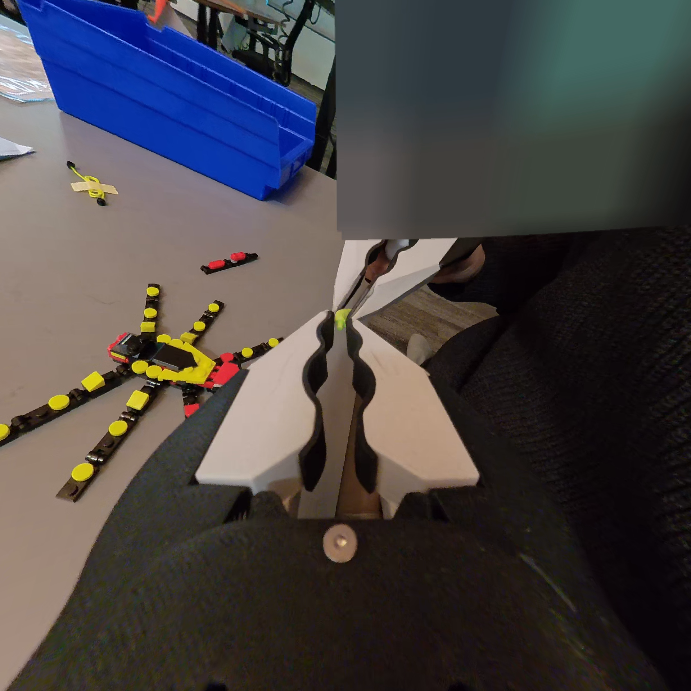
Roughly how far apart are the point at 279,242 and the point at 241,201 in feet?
0.301

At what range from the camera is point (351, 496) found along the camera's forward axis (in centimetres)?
18.9

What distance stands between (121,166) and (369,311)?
14.81 inches

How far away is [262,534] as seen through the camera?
0.168 feet

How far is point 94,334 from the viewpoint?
19.5 centimetres

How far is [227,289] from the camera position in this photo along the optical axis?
270 mm

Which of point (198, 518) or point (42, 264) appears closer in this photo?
point (198, 518)

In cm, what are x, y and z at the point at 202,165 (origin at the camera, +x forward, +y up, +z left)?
(38.3, 23.8, 18.9)

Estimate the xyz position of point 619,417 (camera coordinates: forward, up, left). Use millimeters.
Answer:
(137, -34, -130)

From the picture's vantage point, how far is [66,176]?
287 millimetres

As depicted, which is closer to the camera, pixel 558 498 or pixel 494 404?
pixel 558 498

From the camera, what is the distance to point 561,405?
7.04 inches

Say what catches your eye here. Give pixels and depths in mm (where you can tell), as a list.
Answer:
- taped yellow cord (91,185)
- blue bin (168,93): 327 mm

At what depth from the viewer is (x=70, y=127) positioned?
34.8cm

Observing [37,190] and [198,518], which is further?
[37,190]

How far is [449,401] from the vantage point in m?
0.085

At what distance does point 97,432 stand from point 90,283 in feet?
0.413

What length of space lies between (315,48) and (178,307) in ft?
22.569
